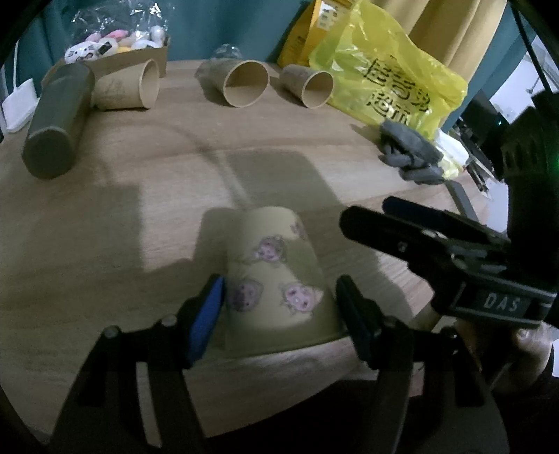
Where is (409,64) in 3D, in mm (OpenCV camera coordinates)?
(246, -305, 258)

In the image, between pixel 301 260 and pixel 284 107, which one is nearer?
pixel 301 260

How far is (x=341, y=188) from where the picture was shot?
24.6 cm

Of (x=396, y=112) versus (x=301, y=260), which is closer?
(x=301, y=260)

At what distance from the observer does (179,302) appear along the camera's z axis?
0.442 feet

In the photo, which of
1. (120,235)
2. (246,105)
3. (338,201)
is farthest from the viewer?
(246,105)

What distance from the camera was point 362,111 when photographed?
1.176 ft

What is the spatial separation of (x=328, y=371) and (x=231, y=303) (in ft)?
0.35

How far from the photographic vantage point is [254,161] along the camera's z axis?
22.5cm

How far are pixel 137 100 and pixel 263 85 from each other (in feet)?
0.59

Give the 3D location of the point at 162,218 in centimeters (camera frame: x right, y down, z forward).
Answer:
(-9.7, -0.7, 16.2)

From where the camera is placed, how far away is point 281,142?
257mm

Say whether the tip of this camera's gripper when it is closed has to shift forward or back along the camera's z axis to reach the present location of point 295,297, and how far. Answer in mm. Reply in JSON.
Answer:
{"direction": "back", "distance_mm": 38}

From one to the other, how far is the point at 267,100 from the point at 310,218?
22.7 cm

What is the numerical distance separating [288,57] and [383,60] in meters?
0.23

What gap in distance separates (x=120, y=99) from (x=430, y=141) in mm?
535

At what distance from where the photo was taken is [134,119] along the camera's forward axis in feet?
0.68

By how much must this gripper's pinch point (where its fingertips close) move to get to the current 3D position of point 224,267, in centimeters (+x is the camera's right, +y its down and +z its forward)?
(-4.1, -0.3, 2.8)

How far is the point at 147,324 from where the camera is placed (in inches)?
4.65

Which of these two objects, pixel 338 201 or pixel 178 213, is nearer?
pixel 178 213

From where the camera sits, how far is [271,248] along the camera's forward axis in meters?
0.11

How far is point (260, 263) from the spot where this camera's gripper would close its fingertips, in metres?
0.03

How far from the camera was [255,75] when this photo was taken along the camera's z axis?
261 mm

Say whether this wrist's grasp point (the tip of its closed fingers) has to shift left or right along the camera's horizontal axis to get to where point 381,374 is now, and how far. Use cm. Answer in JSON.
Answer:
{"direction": "right", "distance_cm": 3.1}

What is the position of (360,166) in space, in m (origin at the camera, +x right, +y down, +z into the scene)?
(0.118, -0.086, 0.284)

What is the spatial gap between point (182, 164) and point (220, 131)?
0.237 feet

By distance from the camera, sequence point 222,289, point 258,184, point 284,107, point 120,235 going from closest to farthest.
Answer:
point 222,289
point 120,235
point 258,184
point 284,107
